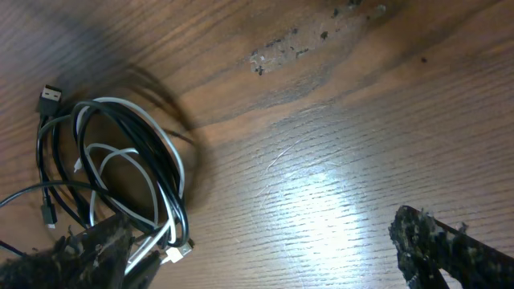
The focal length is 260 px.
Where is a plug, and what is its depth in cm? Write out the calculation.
Pixel: (50, 95)
Endpoints: (39, 99), (59, 103)
Span in the image = √((59 − 39)² + (103 − 99)²) = 20 px
Physical span ≈ 1.8 cm
Depth = focal length × physical span / span in the image = 260 × 1.8 / 20 = 23.4 cm
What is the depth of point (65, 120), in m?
0.23
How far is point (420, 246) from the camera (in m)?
0.08
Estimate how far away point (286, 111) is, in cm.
17.2
